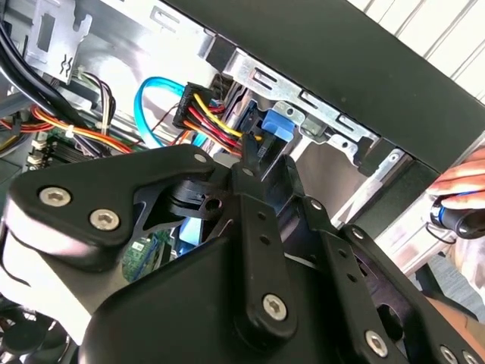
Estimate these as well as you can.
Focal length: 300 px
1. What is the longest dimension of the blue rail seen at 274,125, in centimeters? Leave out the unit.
1.7
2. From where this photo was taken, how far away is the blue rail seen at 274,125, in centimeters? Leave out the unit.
15.0
